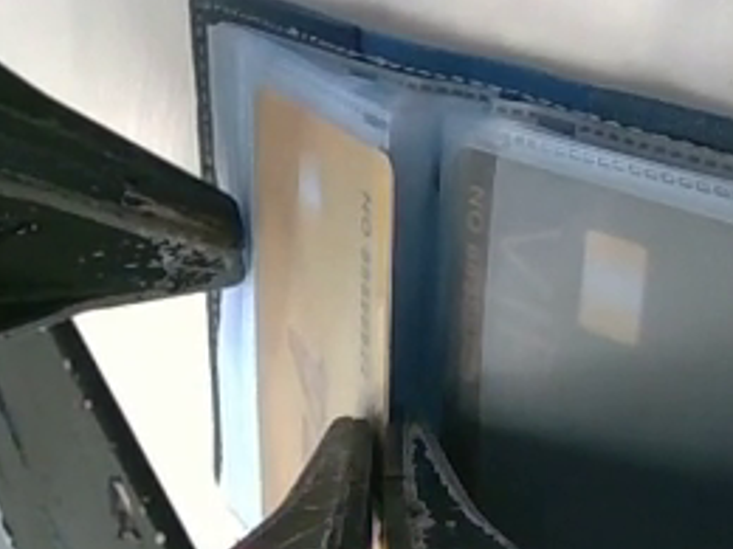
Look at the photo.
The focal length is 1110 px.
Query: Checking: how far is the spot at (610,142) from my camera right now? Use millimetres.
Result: 114 millimetres.
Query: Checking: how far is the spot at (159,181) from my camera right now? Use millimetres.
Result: 181 millimetres.
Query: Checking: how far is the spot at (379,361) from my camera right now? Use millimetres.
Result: 147 millimetres.
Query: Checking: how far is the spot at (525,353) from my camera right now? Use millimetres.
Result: 128 millimetres.
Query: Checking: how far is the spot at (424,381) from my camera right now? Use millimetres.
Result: 146 millimetres.
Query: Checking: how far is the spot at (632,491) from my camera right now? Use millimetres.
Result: 117 millimetres.
